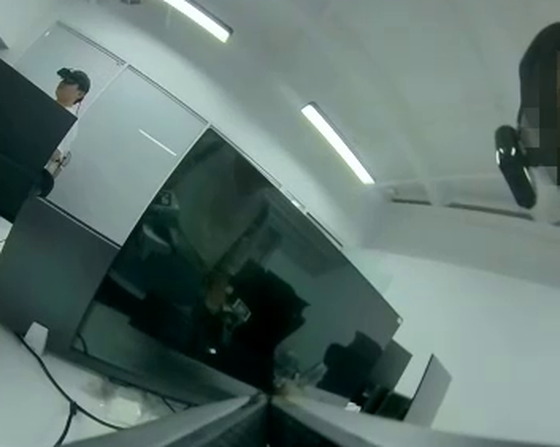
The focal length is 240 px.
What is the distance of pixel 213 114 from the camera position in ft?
9.514

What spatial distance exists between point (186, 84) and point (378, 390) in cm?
346.1

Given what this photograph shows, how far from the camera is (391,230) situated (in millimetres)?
3832

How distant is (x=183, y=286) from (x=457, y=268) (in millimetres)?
3324

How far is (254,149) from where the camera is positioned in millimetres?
3158

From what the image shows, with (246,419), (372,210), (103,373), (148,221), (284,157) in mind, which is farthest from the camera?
(372,210)

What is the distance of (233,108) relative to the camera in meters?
3.030

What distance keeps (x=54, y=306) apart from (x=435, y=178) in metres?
3.220

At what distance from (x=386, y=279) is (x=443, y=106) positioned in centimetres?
224.9

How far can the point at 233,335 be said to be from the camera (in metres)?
0.336

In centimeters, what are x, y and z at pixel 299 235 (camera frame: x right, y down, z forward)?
(3.1, 1.9, 39.2)

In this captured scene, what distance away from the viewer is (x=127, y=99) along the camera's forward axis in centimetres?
236.4

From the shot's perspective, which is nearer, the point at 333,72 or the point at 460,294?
the point at 460,294

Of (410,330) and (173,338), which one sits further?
(410,330)

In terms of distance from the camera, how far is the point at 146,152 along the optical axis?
245.2cm

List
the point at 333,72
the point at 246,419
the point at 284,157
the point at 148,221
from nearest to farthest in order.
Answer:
the point at 246,419 < the point at 148,221 < the point at 333,72 < the point at 284,157

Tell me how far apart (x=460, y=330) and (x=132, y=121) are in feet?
13.800

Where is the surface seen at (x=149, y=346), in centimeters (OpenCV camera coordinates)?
(-18.3, 16.6, 27.3)

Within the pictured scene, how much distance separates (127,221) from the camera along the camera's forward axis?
7.557 ft

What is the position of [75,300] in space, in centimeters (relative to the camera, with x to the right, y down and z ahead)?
(-35.3, 11.5, 31.2)

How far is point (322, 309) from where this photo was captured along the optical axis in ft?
1.398

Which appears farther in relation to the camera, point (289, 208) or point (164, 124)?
point (164, 124)

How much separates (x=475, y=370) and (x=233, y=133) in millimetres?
3729
